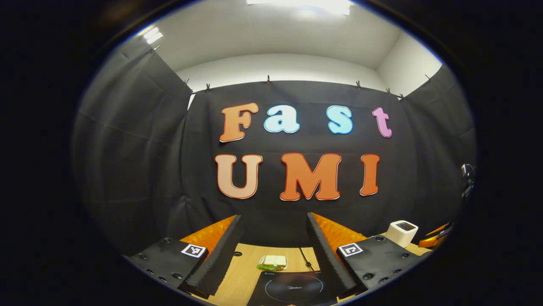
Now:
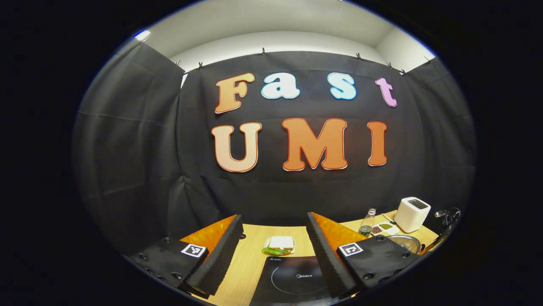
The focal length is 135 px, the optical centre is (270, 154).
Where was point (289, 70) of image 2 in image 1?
[291, 103]
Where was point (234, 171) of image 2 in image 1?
[234, 197]
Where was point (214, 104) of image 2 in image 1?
[218, 131]
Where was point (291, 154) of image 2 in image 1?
[288, 186]
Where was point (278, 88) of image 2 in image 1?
[280, 122]
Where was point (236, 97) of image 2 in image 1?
[240, 127]
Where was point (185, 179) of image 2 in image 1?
[186, 198]
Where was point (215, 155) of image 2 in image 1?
[217, 181]
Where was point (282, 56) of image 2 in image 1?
[286, 86]
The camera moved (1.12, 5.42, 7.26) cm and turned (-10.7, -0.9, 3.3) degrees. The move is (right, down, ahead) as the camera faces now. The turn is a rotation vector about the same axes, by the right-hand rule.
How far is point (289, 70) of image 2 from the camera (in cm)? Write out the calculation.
Same point in image 1: (291, 103)
Lens distortion: too large to triangulate
Depth by eye ≈ 74.3 cm
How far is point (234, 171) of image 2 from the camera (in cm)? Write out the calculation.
Same point in image 1: (234, 197)
Lens distortion: too large to triangulate
Depth by eye ≈ 80.0 cm
